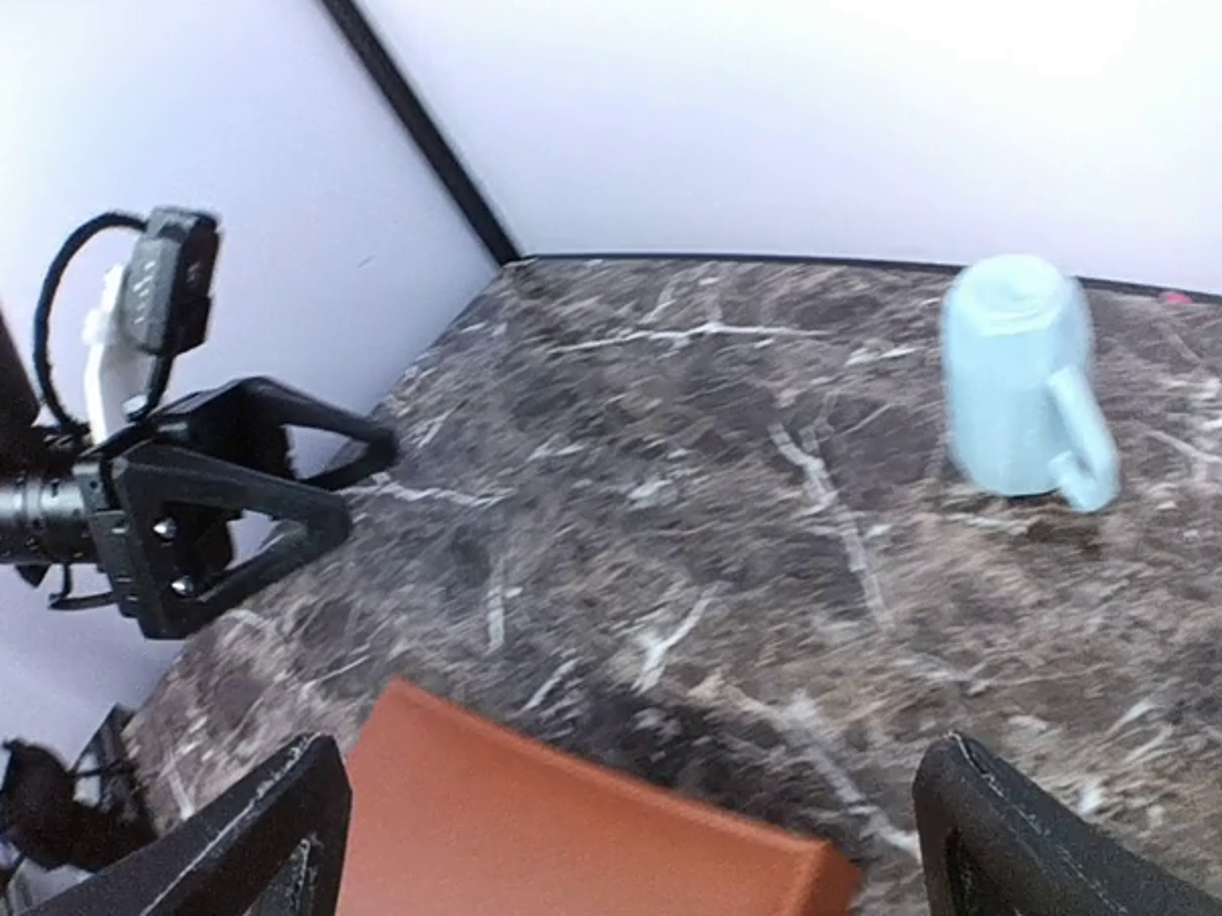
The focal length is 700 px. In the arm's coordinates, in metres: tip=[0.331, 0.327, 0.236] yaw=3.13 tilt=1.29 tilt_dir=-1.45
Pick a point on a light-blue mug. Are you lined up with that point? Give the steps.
Light-blue mug: at (1028, 430)
Spot straight below the gripper: (815, 893)
Error right in the image ≈ 0.133 m
Error up in the image ≈ 0.185 m
Image right, in the arm's axes = (cos(yaw), sin(yaw)) = (cos(3.13), sin(3.13)) = (-1.000, 0.012)
Image up, in the arm's axes = (-sin(yaw), cos(yaw)) = (-0.012, -1.000)
Move = error right × image right + error up × image up = 0.133 × (-1.000, 0.012) + 0.185 × (-0.012, -1.000) = (-0.135, -0.183) m
Goal = tip + move = (0.331, 0.327) + (-0.135, -0.183) = (0.196, 0.144) m
Distance to move = √((-0.135)² + (-0.183)²) = 0.227 m
Lined up (within 0.02 m)? 0.227 ≥ 0.02, so no
